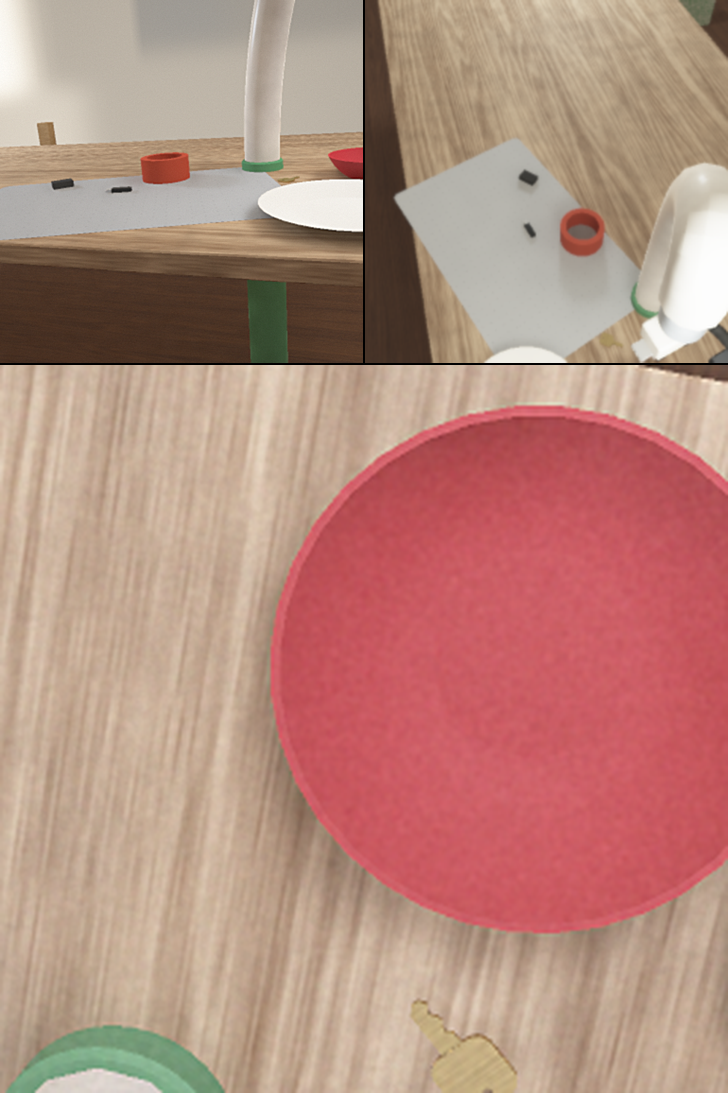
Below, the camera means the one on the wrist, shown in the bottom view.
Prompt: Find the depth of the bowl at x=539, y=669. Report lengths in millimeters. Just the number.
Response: 443

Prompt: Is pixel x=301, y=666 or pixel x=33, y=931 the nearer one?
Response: pixel x=301, y=666

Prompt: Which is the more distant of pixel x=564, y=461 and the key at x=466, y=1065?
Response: key at x=466, y=1065

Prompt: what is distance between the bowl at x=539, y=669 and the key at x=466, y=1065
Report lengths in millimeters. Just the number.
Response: 148

